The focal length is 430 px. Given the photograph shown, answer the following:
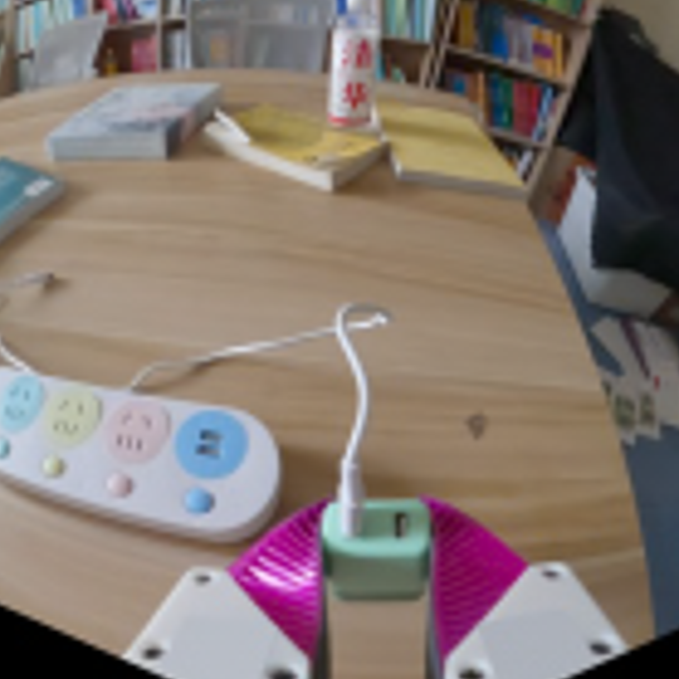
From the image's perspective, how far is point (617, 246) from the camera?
1328mm

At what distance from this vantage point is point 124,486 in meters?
0.195

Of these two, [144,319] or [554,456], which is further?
[144,319]

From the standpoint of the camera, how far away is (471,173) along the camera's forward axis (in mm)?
503

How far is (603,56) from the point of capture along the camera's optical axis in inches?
47.90

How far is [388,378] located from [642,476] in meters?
1.271

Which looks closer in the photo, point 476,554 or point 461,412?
point 476,554

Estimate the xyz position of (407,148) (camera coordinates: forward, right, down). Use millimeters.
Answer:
(523, 88, -253)

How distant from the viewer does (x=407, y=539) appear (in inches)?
4.48

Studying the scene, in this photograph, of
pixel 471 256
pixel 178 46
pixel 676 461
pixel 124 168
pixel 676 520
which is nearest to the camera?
pixel 471 256

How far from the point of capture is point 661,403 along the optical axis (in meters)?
1.257

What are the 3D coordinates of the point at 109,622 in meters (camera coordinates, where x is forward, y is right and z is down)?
(0.167, -0.129, 0.154)

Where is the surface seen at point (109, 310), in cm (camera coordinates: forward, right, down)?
(31.2, -18.8, -2.3)

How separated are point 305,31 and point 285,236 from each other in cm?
114.6

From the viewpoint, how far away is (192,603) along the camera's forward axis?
82 millimetres

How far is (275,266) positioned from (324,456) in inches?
7.08

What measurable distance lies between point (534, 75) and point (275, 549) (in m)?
2.032

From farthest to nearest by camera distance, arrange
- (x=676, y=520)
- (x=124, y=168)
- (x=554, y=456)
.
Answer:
(x=676, y=520) → (x=124, y=168) → (x=554, y=456)

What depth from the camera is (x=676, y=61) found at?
51.35 inches

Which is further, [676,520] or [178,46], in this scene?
[178,46]

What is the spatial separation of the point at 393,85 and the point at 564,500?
86.8cm

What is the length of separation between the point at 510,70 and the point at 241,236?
1.769 meters

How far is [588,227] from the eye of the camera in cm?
153.7
